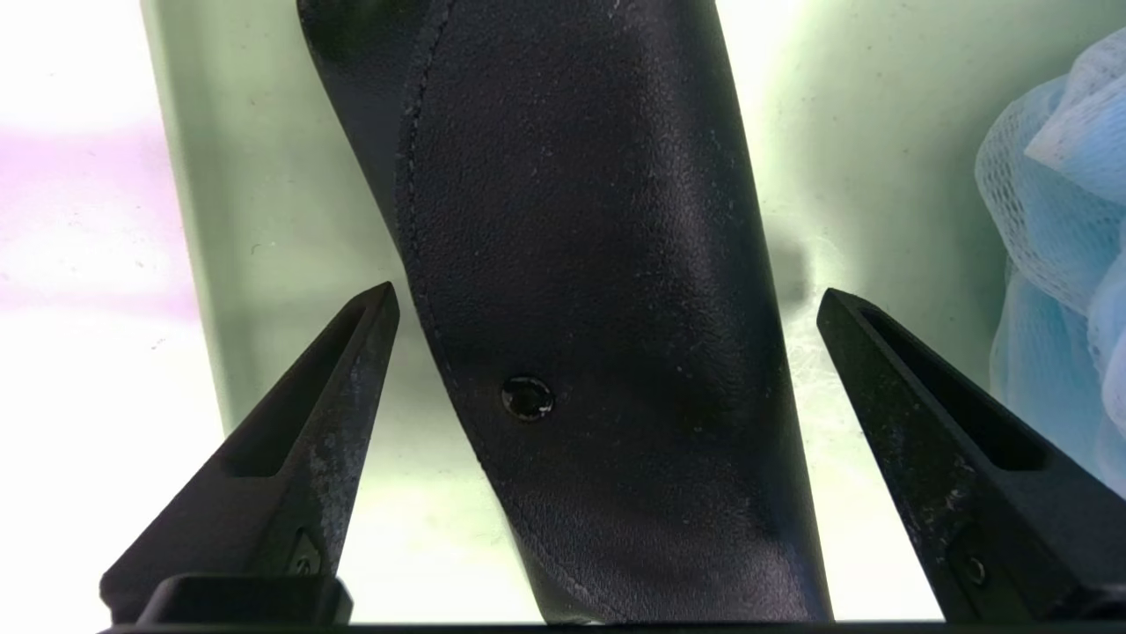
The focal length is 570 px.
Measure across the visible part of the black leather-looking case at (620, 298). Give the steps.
Real span: about 6.4 cm
Opposite edges: (427, 336), (769, 269)
Span in pixels = sqrt((769 - 427)^2 + (336 - 269)^2) = 349 px
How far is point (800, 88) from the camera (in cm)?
12.4
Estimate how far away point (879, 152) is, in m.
0.128
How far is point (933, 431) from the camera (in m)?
0.084
